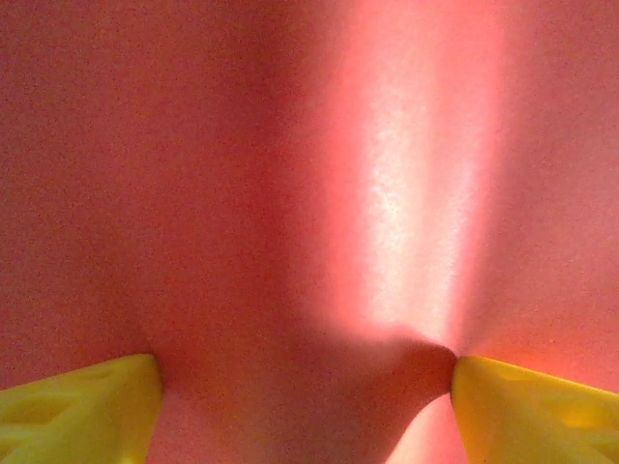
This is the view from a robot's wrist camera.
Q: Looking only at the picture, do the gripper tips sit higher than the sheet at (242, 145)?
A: No.
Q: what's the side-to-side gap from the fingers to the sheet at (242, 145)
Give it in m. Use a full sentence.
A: The side-to-side move that centers the gripper on the sheet at (242, 145) is 0.012 metres to the left.
